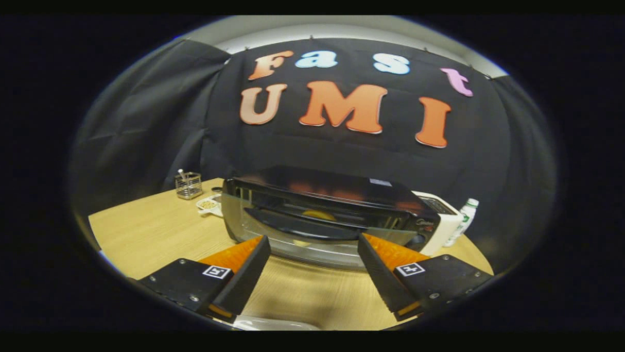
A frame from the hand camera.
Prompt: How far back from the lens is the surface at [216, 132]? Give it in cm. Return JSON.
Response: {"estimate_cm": 98.2}

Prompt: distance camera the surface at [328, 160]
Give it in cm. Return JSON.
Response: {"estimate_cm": 79.3}

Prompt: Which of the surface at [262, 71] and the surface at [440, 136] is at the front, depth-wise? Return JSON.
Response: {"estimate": "surface at [440, 136]"}

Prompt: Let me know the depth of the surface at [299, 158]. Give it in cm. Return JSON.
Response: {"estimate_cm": 84.3}

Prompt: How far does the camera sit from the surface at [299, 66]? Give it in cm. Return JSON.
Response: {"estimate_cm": 72.9}

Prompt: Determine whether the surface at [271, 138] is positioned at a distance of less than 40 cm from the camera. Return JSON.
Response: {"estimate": false}

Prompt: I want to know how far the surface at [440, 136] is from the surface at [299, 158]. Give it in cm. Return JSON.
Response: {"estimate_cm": 71.1}

